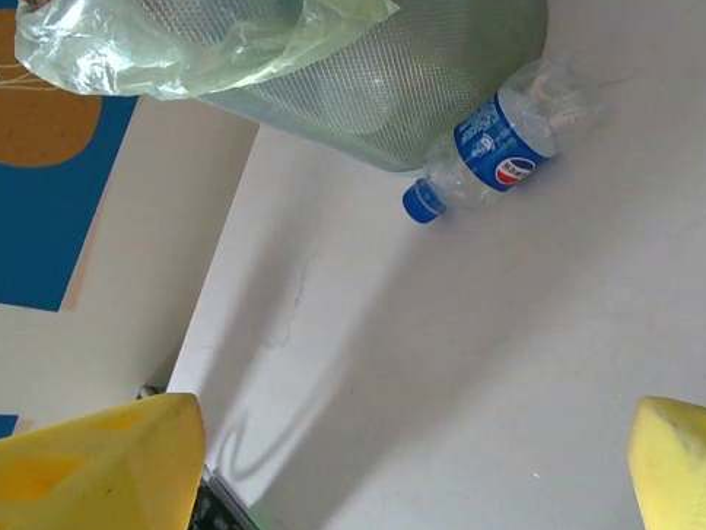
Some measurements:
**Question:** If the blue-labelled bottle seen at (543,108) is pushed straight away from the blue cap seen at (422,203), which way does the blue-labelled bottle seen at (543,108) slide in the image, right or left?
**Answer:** Right

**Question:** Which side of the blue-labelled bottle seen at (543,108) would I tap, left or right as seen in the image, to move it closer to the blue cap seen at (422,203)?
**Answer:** Right

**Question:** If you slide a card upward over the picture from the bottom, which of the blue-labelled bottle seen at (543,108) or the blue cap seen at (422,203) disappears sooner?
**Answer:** The blue cap

